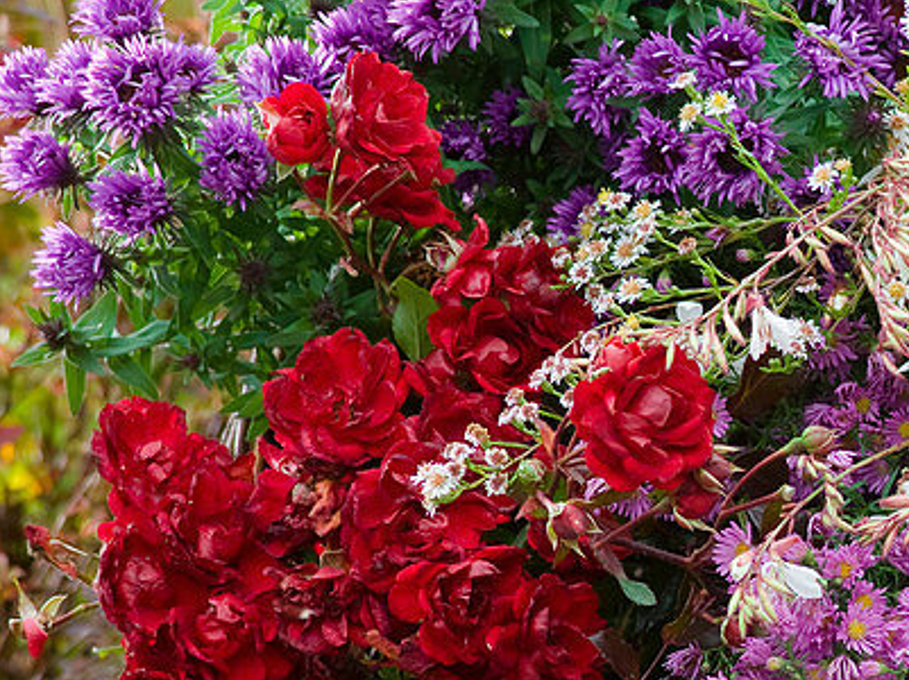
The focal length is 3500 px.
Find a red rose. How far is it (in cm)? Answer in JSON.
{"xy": [384, 148], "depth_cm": 104.7}
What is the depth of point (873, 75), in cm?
110.8
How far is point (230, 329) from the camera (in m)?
1.116
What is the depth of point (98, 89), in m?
1.074
